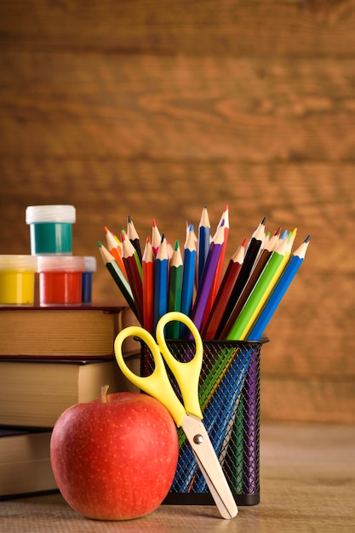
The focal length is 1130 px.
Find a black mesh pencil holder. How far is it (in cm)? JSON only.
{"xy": [220, 419], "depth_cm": 69.7}
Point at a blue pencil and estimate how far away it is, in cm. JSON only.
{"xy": [188, 274], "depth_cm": 70.4}
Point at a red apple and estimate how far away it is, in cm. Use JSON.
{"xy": [115, 455], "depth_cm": 64.7}
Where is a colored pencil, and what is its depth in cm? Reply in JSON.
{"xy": [219, 266], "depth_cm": 71.1}
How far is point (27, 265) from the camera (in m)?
0.801
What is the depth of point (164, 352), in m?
0.687
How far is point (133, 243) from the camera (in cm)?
73.4
